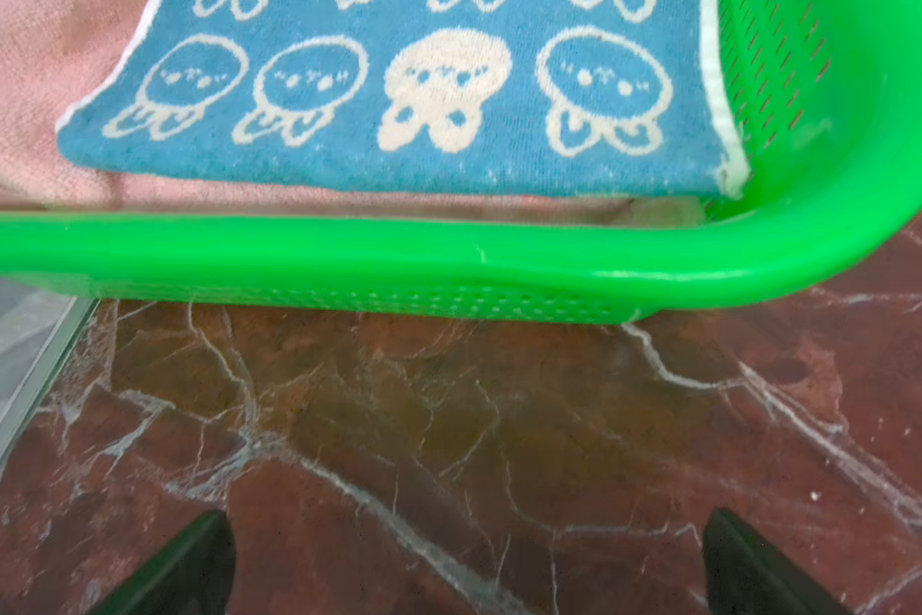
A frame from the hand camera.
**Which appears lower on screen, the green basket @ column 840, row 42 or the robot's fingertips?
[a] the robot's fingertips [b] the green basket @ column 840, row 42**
a

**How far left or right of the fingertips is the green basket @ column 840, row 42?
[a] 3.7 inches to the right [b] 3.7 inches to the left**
a

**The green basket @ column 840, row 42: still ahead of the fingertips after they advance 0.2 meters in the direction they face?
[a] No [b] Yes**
a

